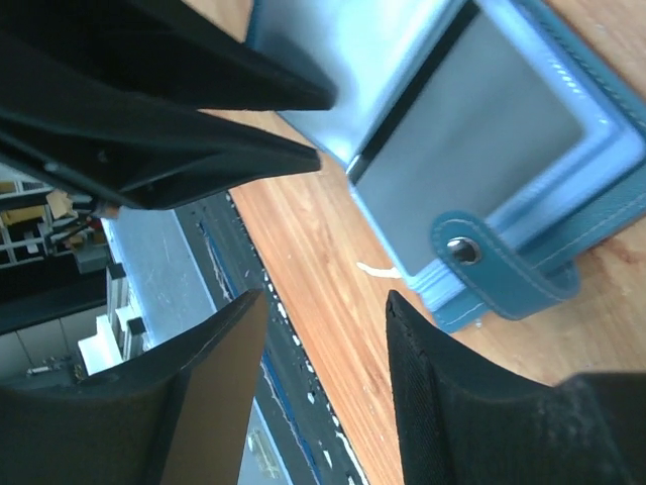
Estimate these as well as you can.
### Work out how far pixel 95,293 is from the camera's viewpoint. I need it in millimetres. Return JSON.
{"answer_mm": 4077}

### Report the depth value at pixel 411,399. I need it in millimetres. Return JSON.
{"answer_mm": 91}

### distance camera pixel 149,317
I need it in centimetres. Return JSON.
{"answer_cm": 70.4}

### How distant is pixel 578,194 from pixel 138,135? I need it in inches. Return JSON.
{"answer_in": 5.3}

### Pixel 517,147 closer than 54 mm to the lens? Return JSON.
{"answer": false}

